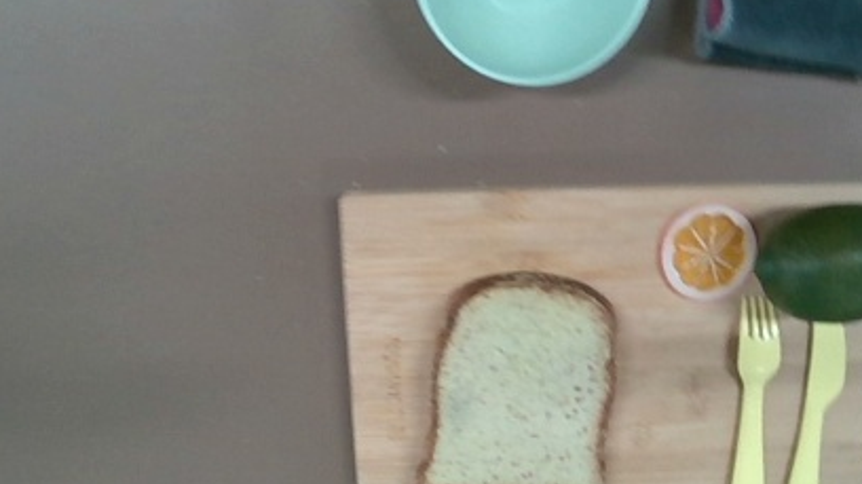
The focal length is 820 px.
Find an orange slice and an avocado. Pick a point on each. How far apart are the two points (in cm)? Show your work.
Orange slice: pixel (710, 237), depth ≈ 47.7 cm
Avocado: pixel (841, 261), depth ≈ 42.5 cm
Gap in the image plane ≈ 5.6 cm
Depth gap = 47.7 − 42.5 = 5.2 cm
Total distance = √(gap in the image plane² + depth gap²) = √(5.6² + 5.2²) = 7.6 cm
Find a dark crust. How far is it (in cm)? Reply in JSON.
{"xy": [518, 280], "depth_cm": 48.3}
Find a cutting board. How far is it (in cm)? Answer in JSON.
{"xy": [415, 248], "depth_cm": 47.9}
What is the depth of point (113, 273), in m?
0.494
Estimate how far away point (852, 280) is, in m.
0.426
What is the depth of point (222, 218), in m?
0.486
